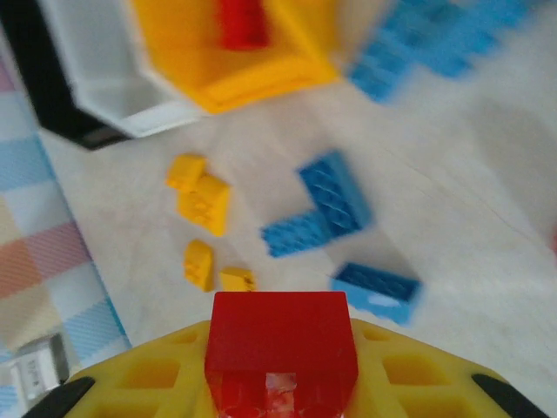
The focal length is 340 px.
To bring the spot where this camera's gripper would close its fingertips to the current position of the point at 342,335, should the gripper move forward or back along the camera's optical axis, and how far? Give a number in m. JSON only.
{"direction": "back", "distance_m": 0.018}

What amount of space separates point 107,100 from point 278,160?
17.7 centimetres

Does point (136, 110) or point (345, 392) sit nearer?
point (345, 392)

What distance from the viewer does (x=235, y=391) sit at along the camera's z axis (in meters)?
0.070

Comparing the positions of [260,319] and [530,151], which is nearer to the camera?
[260,319]

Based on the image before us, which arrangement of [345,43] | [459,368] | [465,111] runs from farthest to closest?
[345,43] → [465,111] → [459,368]

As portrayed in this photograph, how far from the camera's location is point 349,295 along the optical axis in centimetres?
26.6

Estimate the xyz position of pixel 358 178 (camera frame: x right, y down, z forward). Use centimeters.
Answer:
(6.4, -2.4, 26.2)

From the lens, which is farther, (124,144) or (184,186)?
(124,144)

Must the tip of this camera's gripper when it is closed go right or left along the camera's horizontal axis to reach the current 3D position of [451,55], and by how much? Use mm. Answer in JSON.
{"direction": "right", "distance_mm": 89}

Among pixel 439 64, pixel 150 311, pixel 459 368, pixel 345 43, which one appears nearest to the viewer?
pixel 459 368

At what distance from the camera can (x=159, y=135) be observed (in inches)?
15.47

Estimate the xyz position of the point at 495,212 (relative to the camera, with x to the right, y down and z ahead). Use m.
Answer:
(0.139, 0.002, 0.213)

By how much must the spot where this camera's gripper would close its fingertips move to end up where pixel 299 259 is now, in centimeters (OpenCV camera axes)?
(2.3, 1.2, 23.4)

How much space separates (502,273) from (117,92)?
361 millimetres

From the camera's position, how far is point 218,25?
0.905 ft

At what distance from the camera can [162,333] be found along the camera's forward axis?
567 millimetres

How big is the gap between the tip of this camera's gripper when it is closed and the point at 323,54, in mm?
170

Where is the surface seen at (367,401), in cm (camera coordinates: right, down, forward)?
(1.7, 3.5, 6.1)

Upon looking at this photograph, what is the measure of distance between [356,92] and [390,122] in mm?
32

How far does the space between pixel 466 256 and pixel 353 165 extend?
0.331 ft

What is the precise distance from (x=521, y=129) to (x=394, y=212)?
0.093 metres

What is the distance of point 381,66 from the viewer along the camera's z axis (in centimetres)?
20.6

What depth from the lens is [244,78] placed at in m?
0.241

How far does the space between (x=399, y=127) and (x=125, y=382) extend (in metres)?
0.220

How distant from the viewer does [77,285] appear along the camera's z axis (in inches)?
26.40

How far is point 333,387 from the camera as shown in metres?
0.069
